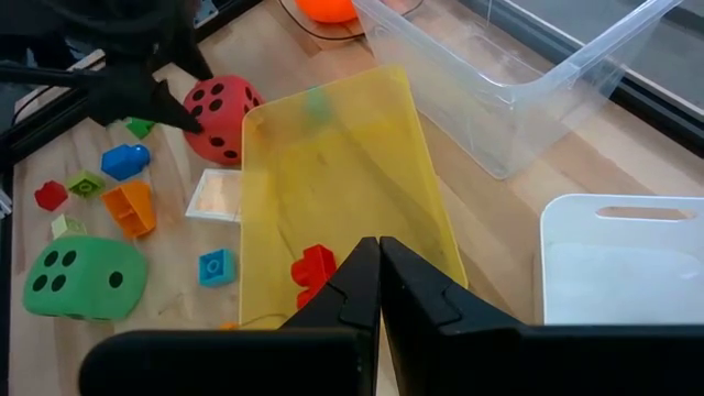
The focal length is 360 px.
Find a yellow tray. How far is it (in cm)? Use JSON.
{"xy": [341, 185], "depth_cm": 41.4}
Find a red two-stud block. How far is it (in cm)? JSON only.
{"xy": [50, 196], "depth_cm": 53.6}
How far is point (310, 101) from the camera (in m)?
0.407
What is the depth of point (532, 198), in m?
0.346
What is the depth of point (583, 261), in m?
0.305
